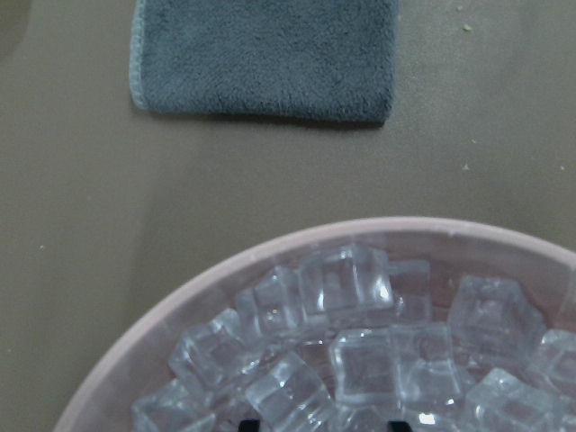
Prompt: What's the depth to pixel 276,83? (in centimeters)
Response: 19.3 cm

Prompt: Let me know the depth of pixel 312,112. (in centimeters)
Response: 19.5 cm

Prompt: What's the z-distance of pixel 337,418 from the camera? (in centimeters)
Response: 15.0 cm

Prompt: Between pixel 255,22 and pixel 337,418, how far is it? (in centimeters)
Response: 17.4 cm

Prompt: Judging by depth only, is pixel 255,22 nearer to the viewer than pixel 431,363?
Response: no

